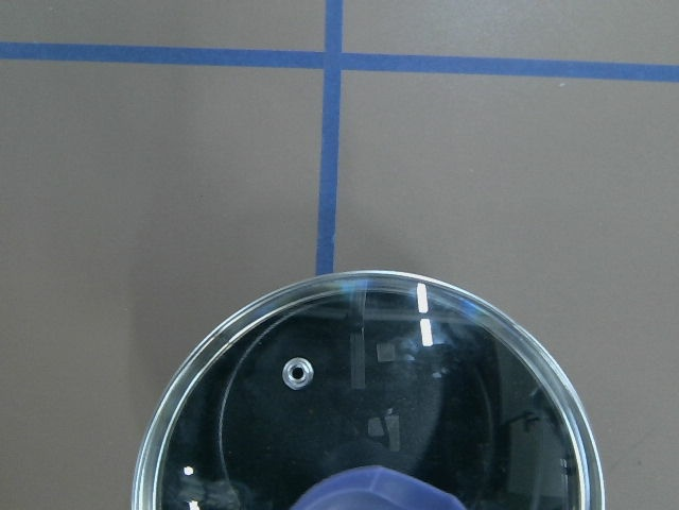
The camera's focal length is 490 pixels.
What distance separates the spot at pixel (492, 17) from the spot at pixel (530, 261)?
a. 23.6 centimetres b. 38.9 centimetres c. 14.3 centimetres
c.
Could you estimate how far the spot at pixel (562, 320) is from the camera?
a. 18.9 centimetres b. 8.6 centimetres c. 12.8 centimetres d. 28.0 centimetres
d.
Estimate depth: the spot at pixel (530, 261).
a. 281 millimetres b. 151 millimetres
a.
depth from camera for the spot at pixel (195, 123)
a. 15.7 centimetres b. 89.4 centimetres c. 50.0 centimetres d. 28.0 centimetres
d.
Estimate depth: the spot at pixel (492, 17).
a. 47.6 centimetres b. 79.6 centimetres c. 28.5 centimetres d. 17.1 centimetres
c.
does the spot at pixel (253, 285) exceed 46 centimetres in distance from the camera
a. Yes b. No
b.
